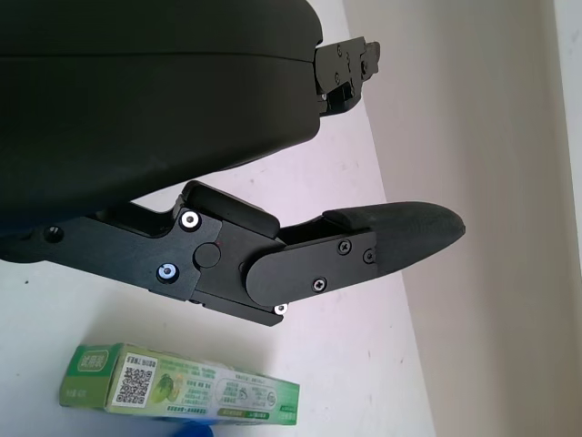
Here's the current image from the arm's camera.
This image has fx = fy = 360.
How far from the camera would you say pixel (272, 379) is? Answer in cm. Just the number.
19.7
